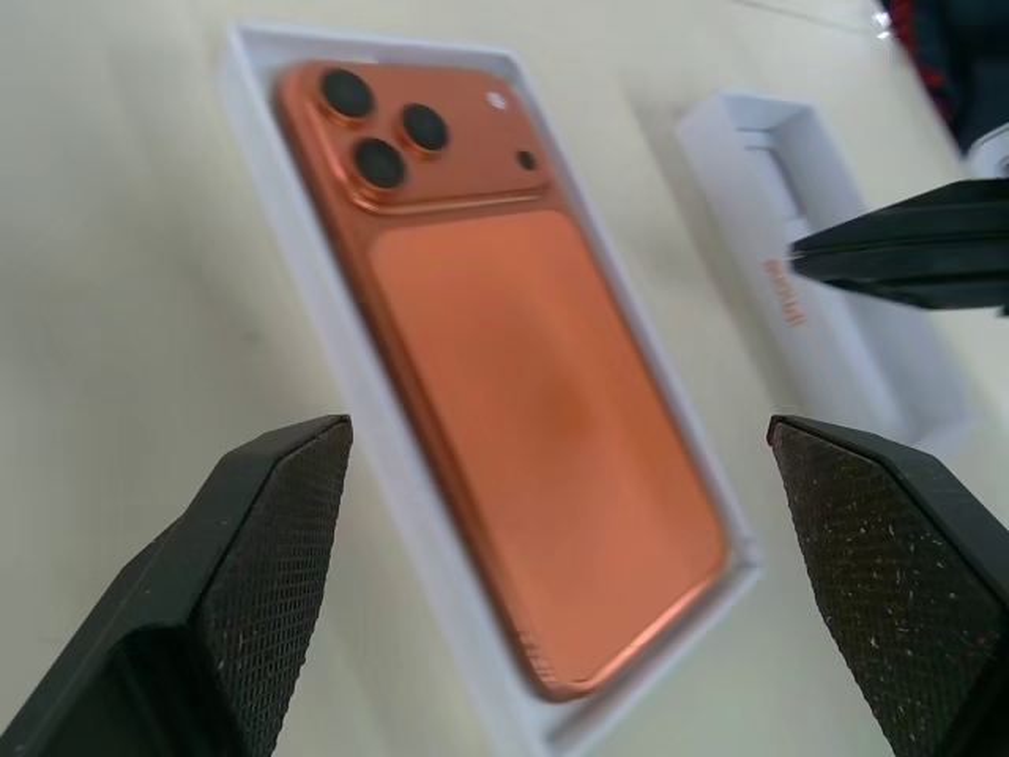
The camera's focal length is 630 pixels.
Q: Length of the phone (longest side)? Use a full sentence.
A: In the real world, the longest dimension of the phone is about 15.8 centimetres.
